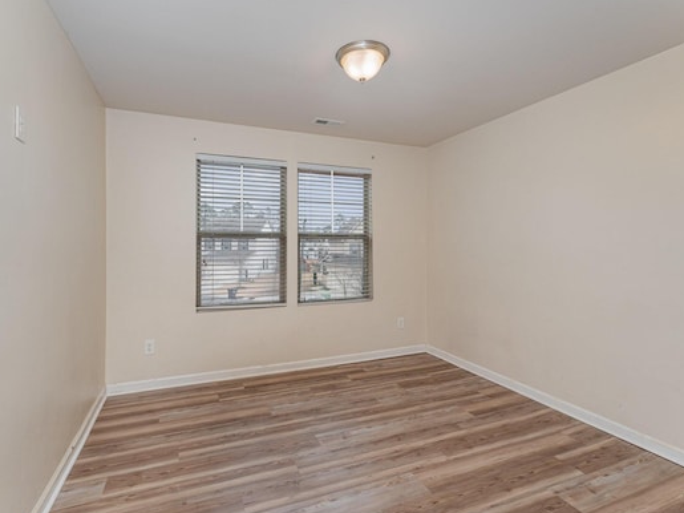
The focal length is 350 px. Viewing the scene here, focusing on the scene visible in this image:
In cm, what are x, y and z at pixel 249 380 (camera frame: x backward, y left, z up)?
(-328, 89, -117)

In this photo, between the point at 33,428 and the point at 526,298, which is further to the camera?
the point at 526,298

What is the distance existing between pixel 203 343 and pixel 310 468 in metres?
1.68

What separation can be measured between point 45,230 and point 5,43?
2.59 feet

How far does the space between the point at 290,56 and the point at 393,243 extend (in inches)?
93.9

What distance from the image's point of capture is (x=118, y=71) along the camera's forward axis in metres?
2.27

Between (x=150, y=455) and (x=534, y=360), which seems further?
(x=534, y=360)

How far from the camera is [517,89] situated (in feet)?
9.05

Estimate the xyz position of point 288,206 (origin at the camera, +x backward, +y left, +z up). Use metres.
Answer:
(-3.55, 0.55, 0.51)

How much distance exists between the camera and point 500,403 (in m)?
2.95

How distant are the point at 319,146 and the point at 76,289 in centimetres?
251

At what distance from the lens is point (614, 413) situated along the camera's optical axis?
252cm

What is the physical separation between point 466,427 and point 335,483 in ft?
3.67

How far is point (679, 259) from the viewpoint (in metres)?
2.21

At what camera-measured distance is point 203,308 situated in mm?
3219

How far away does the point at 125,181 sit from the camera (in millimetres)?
2925

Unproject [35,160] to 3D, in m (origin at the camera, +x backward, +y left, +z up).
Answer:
(-1.51, 1.40, 0.44)

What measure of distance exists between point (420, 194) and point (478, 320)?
1.57 metres

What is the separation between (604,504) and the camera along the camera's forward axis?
183cm

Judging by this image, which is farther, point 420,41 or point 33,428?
point 420,41

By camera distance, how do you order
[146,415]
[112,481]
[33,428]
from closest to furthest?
1. [33,428]
2. [112,481]
3. [146,415]

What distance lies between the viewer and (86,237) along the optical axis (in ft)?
7.60

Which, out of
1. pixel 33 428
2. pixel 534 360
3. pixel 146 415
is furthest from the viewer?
pixel 534 360
